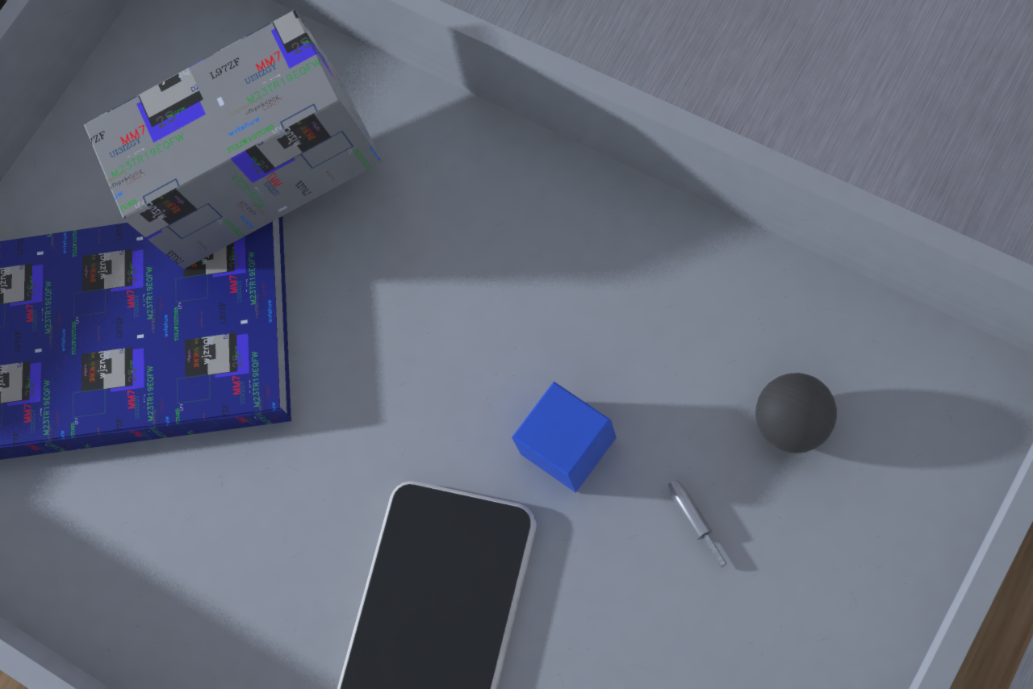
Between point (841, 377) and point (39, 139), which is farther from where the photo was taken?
point (39, 139)

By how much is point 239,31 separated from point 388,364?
233 mm

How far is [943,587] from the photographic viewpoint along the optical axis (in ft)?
2.361

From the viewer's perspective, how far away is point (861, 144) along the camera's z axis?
65.25 inches

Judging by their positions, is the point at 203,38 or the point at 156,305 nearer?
the point at 156,305

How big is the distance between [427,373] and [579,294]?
0.092 metres

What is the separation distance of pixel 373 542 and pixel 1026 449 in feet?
1.088

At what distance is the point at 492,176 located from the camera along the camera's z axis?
826 mm

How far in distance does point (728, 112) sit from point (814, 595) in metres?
1.045

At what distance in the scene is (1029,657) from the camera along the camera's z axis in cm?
145.4

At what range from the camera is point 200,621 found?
0.766 m

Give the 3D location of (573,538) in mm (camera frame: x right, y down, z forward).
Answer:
(29, 98, 753)

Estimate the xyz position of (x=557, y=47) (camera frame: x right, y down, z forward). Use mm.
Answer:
(48, -351, 1752)

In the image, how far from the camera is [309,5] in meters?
0.859

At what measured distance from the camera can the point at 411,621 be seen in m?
0.742

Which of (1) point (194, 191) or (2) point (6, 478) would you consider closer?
(1) point (194, 191)

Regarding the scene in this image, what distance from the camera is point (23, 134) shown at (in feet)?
2.853
